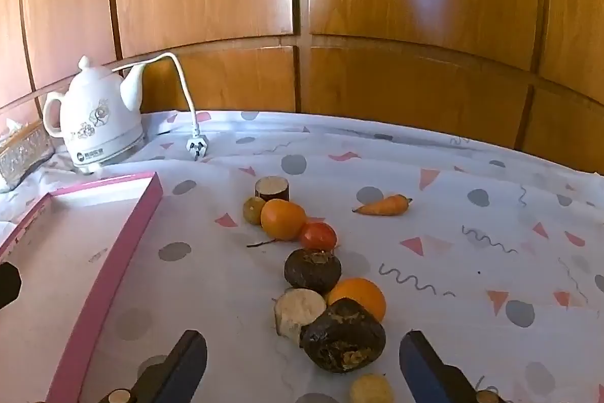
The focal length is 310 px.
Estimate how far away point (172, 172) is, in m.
0.37
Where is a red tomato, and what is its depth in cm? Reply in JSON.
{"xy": [318, 236], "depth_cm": 26.3}
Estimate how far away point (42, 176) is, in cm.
43.7
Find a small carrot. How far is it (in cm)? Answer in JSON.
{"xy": [394, 204], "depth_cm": 31.2}
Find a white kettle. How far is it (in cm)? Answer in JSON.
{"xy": [99, 122], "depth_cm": 38.8}
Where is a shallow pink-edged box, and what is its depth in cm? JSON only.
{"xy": [73, 245], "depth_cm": 27.4}
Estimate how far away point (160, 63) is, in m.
0.47
